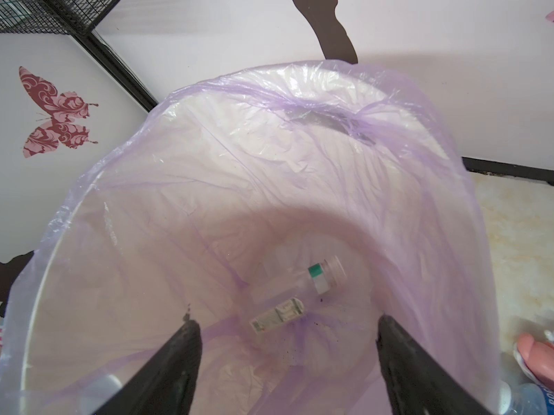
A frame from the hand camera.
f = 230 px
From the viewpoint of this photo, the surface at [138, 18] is 18.5 in away.
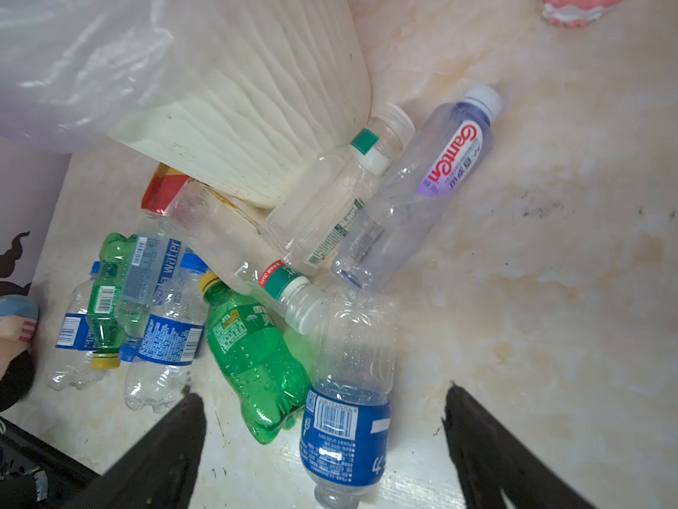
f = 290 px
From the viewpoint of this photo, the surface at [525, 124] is 9.8 in away.
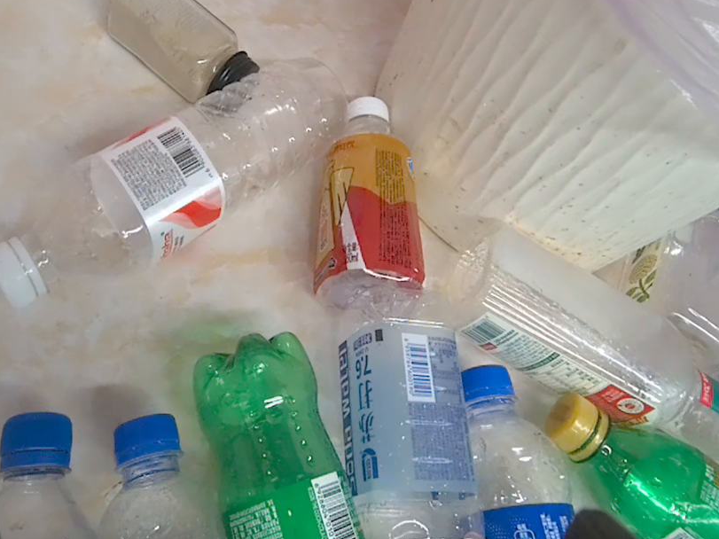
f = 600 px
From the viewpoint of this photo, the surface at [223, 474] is 11.0 in away.
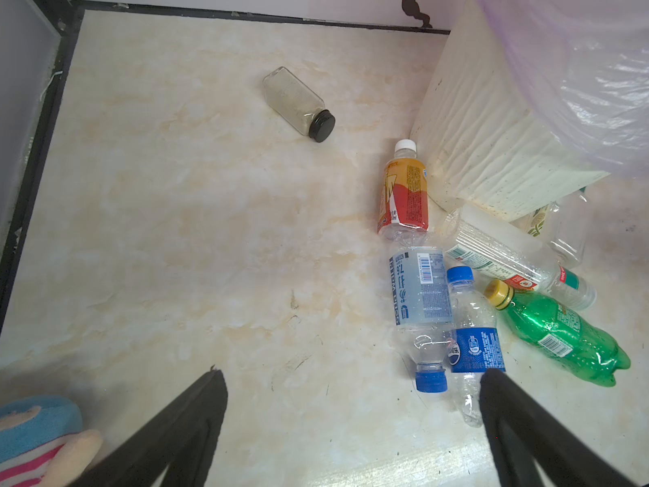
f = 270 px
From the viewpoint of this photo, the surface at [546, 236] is 12.7 in away.
